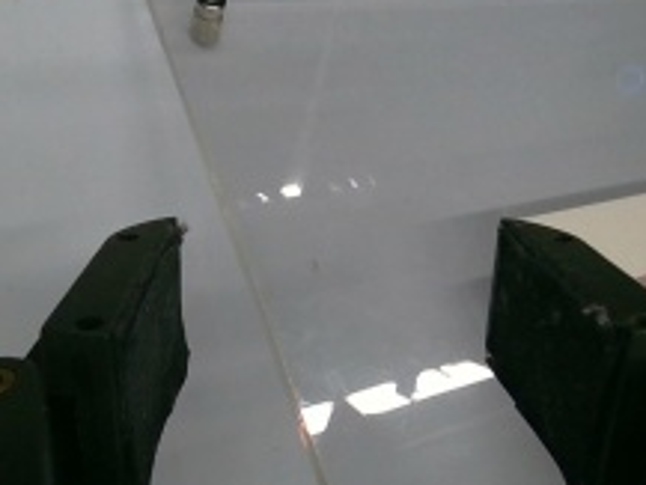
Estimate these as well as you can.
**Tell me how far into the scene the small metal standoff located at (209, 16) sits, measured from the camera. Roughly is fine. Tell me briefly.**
The small metal standoff located at (209, 16) has a depth from the camera of 0.17 meters.

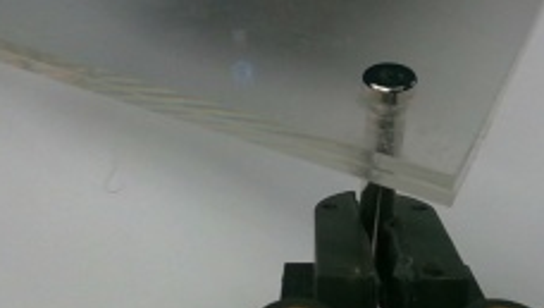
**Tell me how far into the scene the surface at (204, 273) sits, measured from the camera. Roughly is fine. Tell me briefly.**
The surface at (204, 273) has a depth from the camera of 0.15 meters.

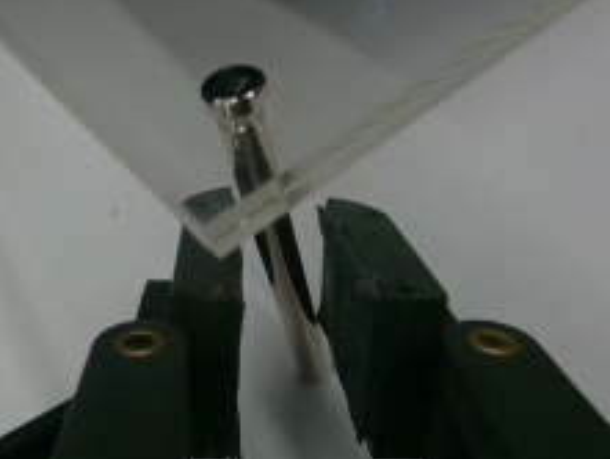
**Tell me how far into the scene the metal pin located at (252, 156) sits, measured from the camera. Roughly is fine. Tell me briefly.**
The metal pin located at (252, 156) has a depth from the camera of 0.06 meters.

